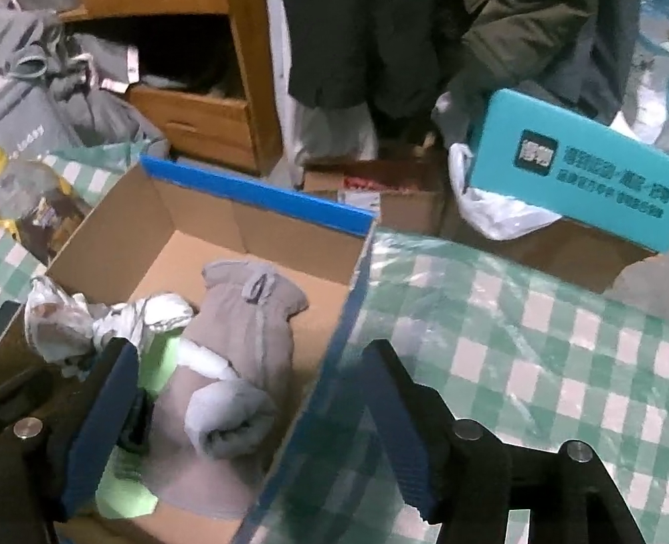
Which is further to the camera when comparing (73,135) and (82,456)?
(73,135)

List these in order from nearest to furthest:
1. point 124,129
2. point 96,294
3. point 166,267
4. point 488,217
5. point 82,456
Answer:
point 82,456 < point 96,294 < point 166,267 < point 488,217 < point 124,129

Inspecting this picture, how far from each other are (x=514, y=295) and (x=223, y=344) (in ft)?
0.881

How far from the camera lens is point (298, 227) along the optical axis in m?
0.333

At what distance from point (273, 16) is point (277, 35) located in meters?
0.034

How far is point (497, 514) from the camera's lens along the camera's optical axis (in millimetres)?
59

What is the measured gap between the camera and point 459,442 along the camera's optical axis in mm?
78

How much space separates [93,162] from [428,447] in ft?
1.936

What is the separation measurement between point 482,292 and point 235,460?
0.258 meters

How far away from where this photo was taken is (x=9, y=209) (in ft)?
0.884

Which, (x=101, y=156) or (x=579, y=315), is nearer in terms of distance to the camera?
(x=579, y=315)

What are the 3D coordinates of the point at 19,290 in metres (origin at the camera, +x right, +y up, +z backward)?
(-0.375, -0.029, -0.391)

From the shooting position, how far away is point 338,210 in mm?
298

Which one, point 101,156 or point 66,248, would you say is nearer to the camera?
point 66,248

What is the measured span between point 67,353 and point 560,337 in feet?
1.406

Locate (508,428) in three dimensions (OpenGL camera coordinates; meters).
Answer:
(0.156, -0.134, -0.319)

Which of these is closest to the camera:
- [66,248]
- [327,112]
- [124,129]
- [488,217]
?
[66,248]

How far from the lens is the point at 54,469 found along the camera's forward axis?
59mm

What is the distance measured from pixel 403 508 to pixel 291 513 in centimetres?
8.5

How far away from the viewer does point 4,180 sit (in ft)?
0.853

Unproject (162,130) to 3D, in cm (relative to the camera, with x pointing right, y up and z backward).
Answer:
(-41.7, 35.0, -91.1)

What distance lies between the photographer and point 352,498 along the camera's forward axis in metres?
0.281

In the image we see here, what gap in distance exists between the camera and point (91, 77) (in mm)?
784
